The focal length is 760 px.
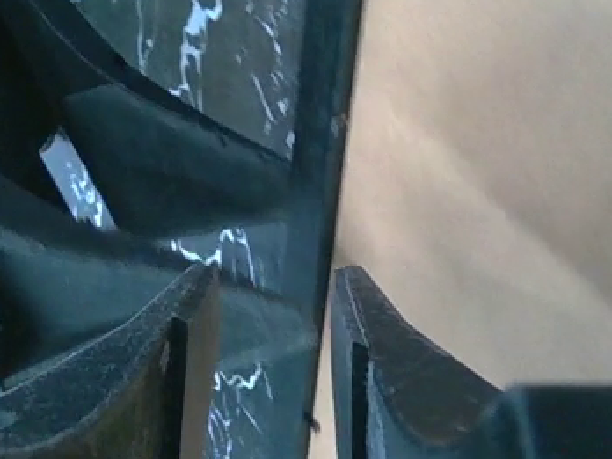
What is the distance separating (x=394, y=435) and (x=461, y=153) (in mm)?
106

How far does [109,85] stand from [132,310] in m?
0.082

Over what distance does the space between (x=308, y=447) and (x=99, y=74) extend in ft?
0.498

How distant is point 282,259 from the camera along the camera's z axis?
0.254 metres

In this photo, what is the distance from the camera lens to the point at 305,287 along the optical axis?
24.3 centimetres

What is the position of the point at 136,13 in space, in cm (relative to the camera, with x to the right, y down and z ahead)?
(-7.6, -9.7, 33.7)

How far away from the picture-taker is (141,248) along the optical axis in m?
0.191

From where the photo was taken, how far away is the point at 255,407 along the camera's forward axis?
0.348m

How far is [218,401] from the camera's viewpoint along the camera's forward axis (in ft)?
1.270

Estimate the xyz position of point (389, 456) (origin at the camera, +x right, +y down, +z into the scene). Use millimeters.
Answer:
(8, 23, 79)

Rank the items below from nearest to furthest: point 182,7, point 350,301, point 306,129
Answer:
point 350,301 → point 306,129 → point 182,7

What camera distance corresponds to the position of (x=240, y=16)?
0.267 metres

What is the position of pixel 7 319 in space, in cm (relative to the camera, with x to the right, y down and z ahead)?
(-7.7, 2.3, 19.8)

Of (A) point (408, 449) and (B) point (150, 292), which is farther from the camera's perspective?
(B) point (150, 292)

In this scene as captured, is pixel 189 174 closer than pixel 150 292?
No

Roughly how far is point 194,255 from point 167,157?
0.058m

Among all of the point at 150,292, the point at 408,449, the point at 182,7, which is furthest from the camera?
the point at 182,7

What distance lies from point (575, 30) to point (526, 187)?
35 mm

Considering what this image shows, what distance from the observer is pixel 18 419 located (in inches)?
2.90

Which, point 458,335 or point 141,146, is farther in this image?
point 141,146

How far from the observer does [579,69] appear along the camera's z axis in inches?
5.48

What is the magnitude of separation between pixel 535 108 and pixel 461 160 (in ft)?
0.083

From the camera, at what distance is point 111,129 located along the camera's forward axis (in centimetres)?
24.6
